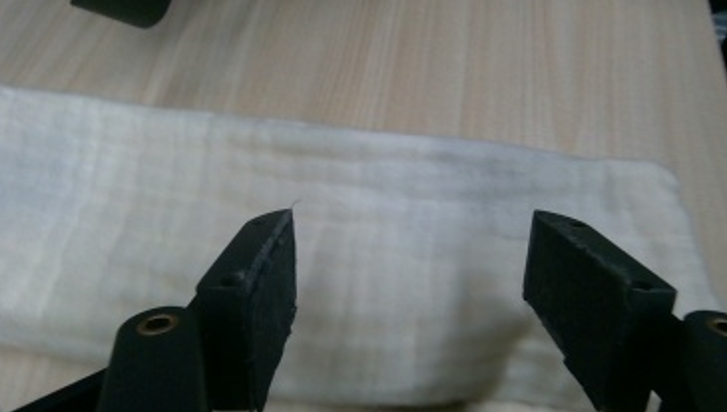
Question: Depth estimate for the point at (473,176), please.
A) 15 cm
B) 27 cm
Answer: A)

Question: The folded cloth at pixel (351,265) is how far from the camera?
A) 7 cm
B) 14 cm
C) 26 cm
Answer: B)

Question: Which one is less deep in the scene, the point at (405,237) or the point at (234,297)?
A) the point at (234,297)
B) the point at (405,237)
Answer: A)

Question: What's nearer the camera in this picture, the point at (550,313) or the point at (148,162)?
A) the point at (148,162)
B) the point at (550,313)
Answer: B)

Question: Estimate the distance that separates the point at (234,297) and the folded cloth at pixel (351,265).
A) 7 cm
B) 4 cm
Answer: A)

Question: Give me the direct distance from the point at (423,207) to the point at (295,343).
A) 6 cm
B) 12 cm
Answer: A)

